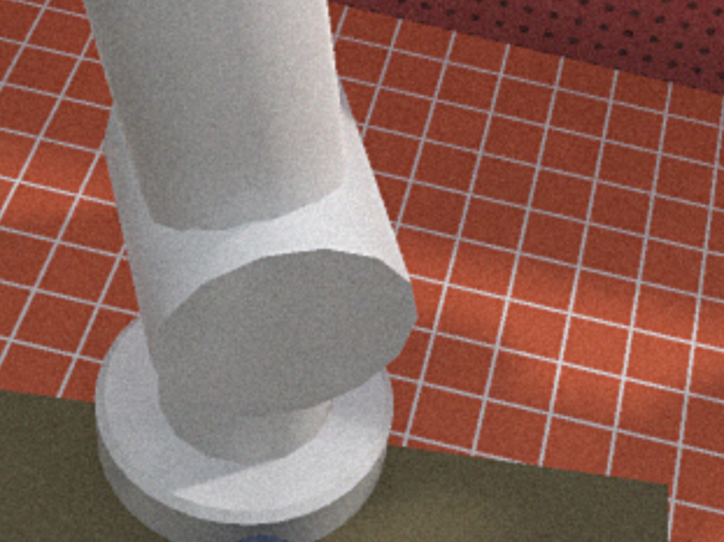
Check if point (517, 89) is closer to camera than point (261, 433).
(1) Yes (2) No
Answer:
(2) No
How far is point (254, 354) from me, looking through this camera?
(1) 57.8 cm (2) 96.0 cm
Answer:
(1) 57.8 cm
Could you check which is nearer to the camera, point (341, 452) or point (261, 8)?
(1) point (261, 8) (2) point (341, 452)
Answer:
(1) point (261, 8)
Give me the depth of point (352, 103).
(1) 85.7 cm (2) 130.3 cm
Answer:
(1) 85.7 cm
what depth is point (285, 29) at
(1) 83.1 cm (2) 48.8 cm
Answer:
(2) 48.8 cm
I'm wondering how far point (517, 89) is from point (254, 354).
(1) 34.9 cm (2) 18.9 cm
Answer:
(1) 34.9 cm
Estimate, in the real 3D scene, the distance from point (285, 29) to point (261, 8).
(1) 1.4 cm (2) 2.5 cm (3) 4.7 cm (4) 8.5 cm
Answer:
(1) 1.4 cm
